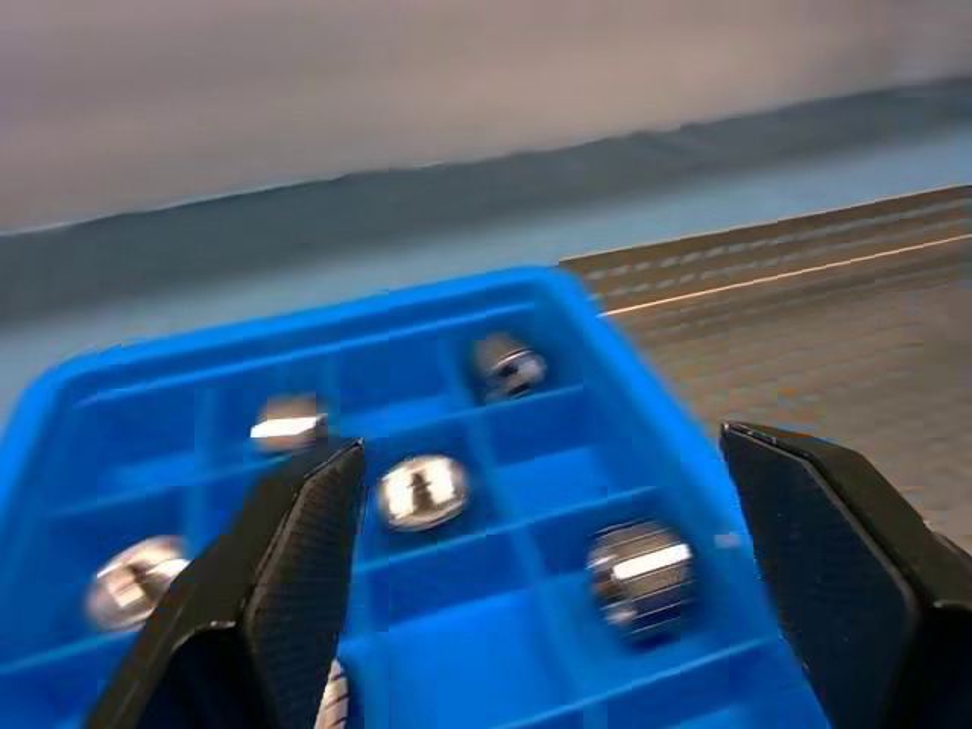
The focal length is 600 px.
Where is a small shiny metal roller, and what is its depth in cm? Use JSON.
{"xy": [640, 562], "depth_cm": 19.1}
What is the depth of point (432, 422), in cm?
23.5
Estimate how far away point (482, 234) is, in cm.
46.3
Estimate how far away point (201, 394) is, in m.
0.24
